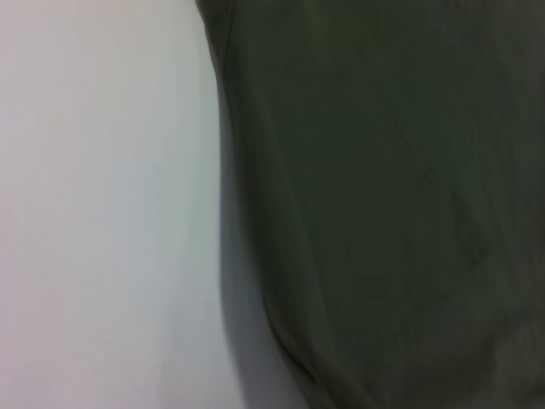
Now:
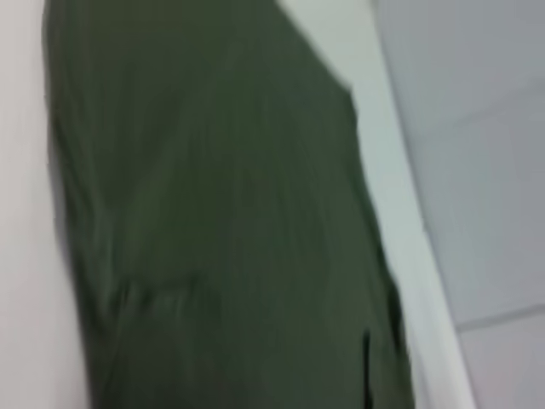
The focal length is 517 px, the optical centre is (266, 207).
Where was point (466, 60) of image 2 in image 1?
out of view
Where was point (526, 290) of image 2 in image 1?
out of view
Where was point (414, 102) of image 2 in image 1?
out of view
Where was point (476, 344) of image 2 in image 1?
out of view
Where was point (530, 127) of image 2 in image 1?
out of view
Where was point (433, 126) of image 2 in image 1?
out of view
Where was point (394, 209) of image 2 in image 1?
out of view
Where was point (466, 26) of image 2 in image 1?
out of view
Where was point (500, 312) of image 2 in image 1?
out of view
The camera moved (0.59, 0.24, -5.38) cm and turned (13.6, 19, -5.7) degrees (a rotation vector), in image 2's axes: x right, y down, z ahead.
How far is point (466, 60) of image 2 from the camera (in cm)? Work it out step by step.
In image 1: out of view, so can't triangulate
Depth by eye ≈ 106.6 cm
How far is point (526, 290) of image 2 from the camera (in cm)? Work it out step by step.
In image 1: out of view, so can't triangulate
Depth by eye ≈ 89.3 cm
